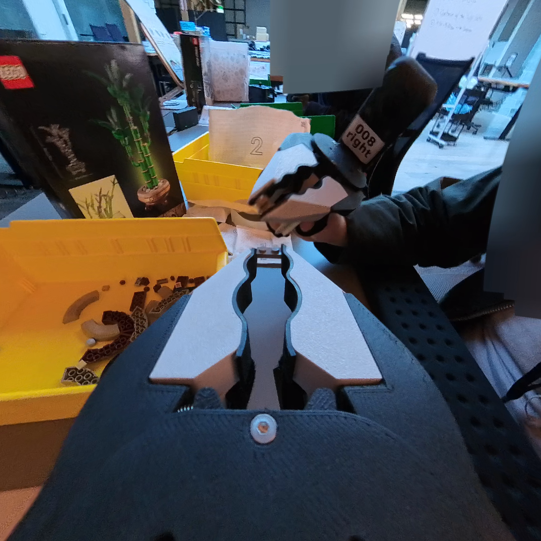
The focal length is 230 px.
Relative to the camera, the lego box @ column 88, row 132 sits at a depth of 0.299m.
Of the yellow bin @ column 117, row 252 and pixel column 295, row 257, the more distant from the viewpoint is the yellow bin @ column 117, row 252.
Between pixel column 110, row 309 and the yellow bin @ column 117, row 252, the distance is 0.080m.
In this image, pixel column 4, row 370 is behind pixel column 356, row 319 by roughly 0.166m.
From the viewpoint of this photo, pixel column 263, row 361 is 0.276m away.
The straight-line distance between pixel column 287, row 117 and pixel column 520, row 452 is 0.651m.
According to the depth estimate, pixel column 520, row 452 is 0.209m from the camera.
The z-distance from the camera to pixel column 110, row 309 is 0.312m.
